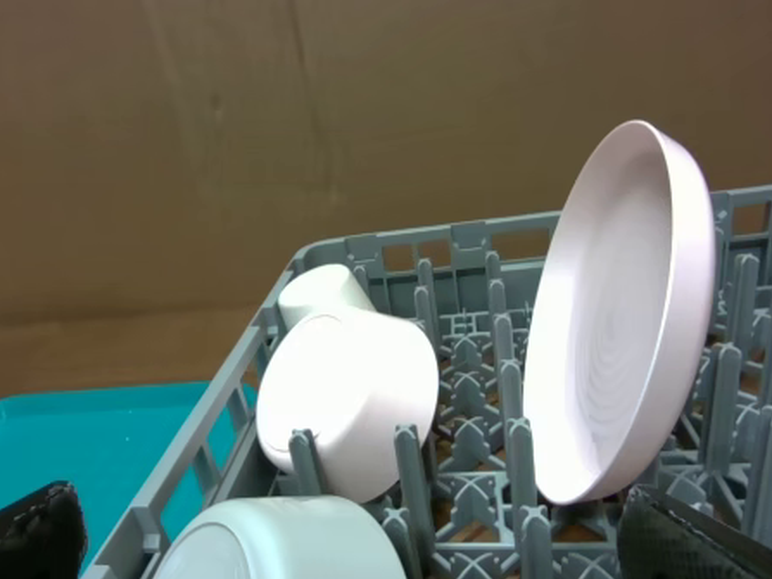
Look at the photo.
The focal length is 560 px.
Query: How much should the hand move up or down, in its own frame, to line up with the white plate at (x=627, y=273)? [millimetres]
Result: down 27 mm
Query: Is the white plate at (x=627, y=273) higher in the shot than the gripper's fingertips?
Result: yes
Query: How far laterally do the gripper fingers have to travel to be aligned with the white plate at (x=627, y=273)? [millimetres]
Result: right 136 mm
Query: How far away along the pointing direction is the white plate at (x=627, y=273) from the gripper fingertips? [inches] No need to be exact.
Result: 7 in
